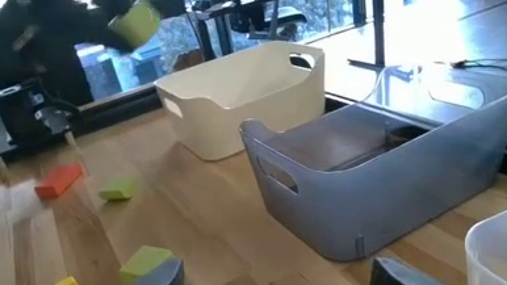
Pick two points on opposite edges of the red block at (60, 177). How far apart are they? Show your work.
Real size ≈ 6.0 cm
Endpoints: (41, 197), (74, 164)
Size in the image = √((74 - 41)² + (197 - 164)²) = 47 px
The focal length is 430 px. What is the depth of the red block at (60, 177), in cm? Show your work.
Distance = focal length · real size / size in the image = 430 · 6.0 / 47 = 54.9 cm
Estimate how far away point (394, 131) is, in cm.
45.1
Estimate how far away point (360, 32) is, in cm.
375.6
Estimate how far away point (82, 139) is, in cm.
68.0
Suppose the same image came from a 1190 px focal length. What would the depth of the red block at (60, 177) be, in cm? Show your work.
Distance = focal length · real size / size in the image = 1190 · 6.0 / 47 = 151.9 cm
